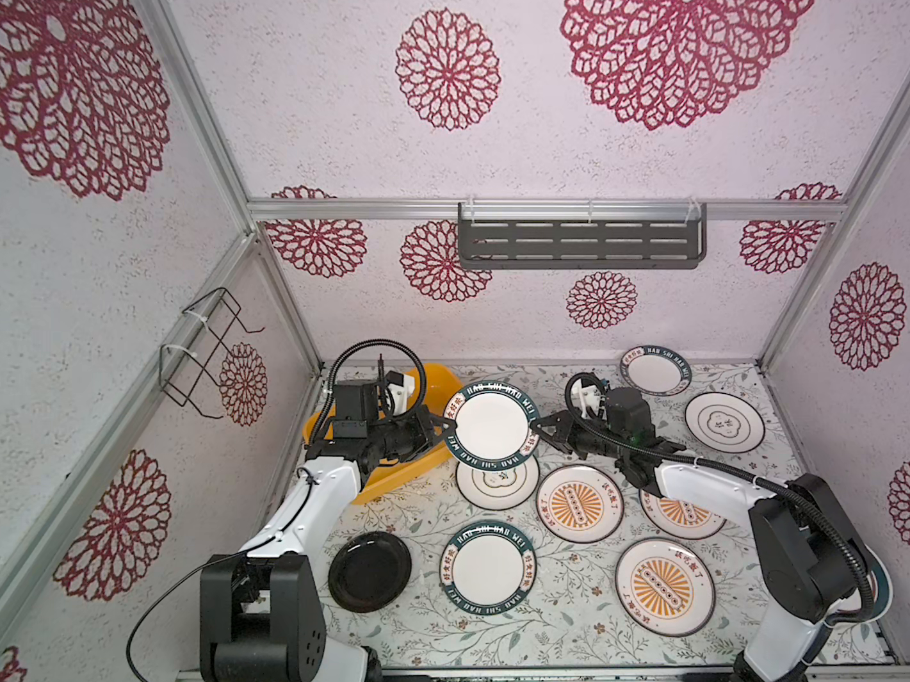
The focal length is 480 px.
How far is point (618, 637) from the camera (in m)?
0.822
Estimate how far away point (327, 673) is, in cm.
55.1
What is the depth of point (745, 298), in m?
1.149
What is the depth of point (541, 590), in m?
0.873
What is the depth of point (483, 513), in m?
0.970
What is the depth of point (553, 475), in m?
1.014
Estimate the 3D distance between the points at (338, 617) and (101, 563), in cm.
35.3
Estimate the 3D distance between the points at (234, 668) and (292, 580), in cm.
9.7
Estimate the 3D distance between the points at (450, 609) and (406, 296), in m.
0.701
